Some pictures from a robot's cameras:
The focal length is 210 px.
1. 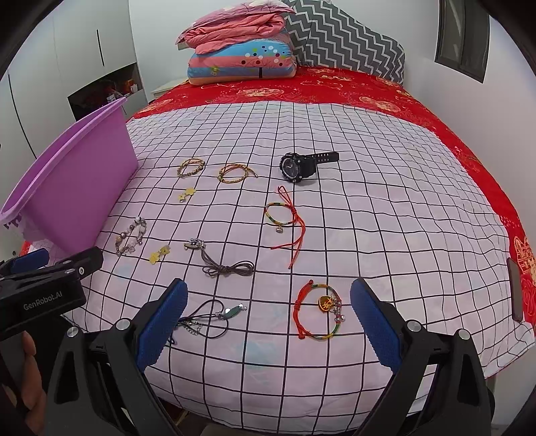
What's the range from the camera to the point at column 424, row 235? 28.1 cm
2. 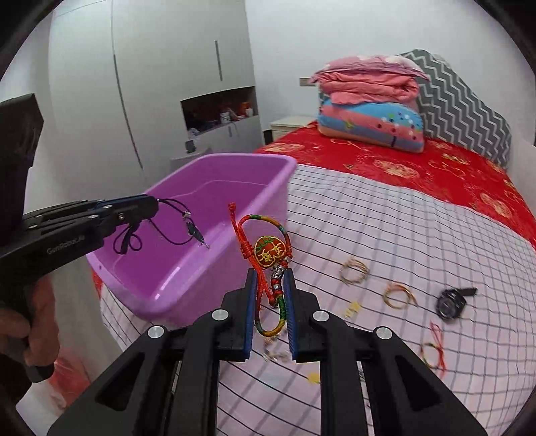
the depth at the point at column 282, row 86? 185.2 cm
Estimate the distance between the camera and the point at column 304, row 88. 175.1 cm
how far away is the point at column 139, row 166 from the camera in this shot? 133.5 cm
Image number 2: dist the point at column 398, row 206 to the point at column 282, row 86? 199.7 cm
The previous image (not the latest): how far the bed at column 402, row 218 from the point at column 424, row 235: 5.1 cm
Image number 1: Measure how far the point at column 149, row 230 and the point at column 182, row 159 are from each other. 20.5 cm
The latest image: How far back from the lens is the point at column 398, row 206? 54.0 cm
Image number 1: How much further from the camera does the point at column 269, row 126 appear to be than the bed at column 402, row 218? 22.0 cm
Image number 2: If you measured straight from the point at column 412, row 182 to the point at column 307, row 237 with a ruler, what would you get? 54.5 cm
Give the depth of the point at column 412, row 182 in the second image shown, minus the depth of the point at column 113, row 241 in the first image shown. 35.7 cm
